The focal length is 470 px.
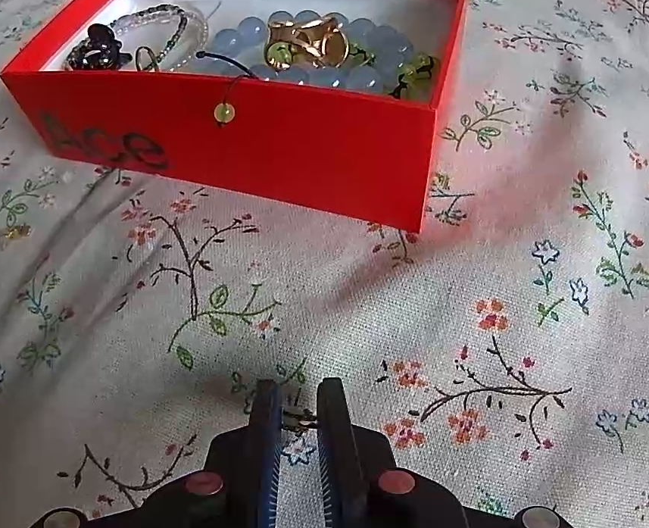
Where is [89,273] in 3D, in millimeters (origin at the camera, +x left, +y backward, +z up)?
(86, -156, -3)

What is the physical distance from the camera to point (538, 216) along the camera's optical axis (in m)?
0.15

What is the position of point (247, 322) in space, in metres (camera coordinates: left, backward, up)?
(0.024, -0.142, -0.018)

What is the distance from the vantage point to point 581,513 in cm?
10.6

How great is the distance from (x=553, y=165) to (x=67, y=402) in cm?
19.7

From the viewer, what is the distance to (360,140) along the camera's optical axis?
0.420 feet

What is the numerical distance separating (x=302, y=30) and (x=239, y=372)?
110mm

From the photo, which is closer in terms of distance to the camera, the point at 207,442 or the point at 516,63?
the point at 207,442

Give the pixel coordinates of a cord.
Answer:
(225, 113)

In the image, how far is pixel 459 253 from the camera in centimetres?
15.0

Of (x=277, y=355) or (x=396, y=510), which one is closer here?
(x=396, y=510)

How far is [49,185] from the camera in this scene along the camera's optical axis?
0.19 meters

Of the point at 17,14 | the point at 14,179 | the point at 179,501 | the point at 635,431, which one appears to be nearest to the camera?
the point at 179,501

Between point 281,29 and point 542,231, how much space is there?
0.11 m

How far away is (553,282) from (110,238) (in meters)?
0.16

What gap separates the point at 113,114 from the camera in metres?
0.15

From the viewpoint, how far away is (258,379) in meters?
0.12

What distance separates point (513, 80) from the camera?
19.9 cm
